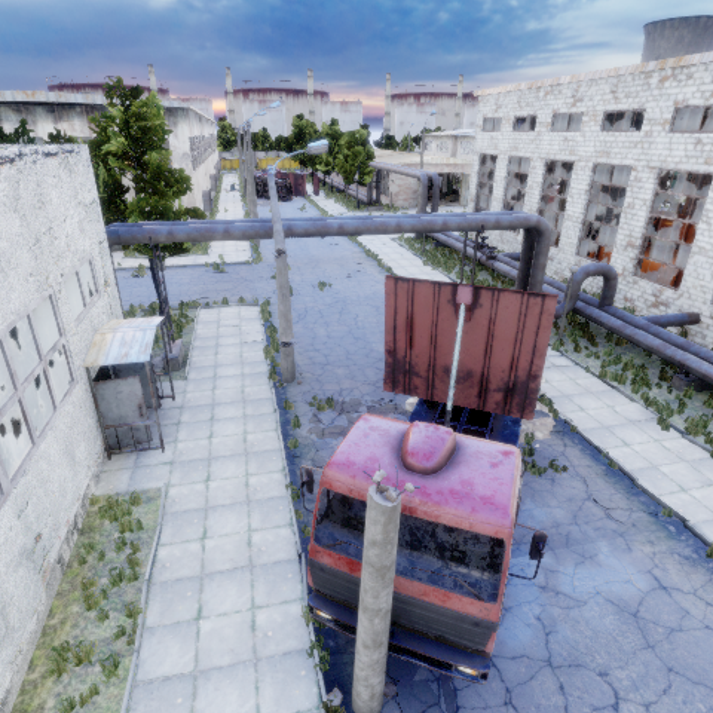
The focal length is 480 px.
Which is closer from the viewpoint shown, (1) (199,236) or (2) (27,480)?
(2) (27,480)

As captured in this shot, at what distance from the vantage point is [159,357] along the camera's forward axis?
62.9 ft

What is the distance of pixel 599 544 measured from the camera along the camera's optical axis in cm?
1078

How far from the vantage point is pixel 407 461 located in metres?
7.11

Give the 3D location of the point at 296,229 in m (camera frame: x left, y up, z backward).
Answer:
(2.18, 4.58, -17.00)

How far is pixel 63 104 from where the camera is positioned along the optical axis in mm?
31517

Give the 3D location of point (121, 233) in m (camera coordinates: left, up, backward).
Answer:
(7.90, 4.11, -15.73)

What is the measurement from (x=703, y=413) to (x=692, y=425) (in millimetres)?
767

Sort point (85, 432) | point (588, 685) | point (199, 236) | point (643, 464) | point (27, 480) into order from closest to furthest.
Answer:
point (588, 685)
point (27, 480)
point (85, 432)
point (643, 464)
point (199, 236)

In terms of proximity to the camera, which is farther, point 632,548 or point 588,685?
point 632,548

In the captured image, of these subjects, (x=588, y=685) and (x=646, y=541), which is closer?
(x=588, y=685)

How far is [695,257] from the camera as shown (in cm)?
2086

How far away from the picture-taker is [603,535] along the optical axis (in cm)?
1102

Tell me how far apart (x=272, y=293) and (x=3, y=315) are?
1889 centimetres

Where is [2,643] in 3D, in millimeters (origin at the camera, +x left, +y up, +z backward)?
(5553, -4495, -7410)

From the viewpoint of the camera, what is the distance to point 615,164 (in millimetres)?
24658

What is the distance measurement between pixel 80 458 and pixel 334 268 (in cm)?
2300

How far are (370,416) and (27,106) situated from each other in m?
36.1

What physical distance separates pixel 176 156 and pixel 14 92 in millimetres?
10119

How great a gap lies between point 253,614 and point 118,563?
3.29 meters

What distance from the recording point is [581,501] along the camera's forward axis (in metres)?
12.0

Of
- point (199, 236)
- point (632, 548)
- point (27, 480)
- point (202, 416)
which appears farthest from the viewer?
point (199, 236)

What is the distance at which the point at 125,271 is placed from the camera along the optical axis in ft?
101
